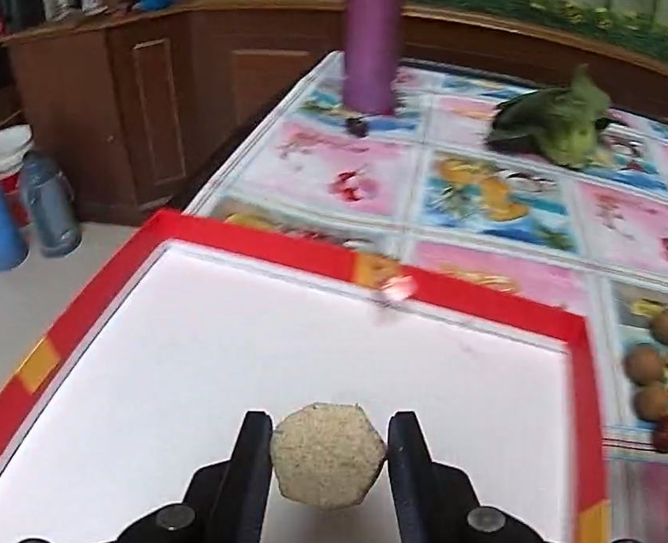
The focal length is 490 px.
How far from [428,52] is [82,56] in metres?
0.983

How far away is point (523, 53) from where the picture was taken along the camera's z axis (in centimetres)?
113.9

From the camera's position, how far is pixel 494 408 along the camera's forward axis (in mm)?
229

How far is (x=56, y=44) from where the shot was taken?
1.171m

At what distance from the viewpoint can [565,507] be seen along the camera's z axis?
0.186m

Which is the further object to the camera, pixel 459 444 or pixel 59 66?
pixel 59 66

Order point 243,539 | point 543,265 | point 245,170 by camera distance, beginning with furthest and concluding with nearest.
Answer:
point 245,170, point 543,265, point 243,539

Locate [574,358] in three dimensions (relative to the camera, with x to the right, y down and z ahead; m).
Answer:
(0.132, 0.046, 0.242)

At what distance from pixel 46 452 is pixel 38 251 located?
161.1cm

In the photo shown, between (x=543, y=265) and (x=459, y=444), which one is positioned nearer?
(x=459, y=444)

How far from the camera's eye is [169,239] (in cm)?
29.3

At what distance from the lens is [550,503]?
0.618 ft

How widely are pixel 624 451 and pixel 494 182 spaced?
26.2 centimetres

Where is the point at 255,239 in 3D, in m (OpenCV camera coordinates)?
(-0.045, -0.019, 0.280)

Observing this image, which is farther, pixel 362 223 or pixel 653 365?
pixel 362 223

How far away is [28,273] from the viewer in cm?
142.4

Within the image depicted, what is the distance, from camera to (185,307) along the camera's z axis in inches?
10.33

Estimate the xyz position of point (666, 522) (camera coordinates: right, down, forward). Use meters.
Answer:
(0.168, 0.122, 0.177)

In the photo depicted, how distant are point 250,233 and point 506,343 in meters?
0.160

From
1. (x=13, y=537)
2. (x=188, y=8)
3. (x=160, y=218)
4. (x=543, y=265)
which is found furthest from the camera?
(x=188, y=8)

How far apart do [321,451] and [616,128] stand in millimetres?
593

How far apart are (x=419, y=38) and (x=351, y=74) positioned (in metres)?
0.825

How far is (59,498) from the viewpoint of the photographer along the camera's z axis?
0.559ft
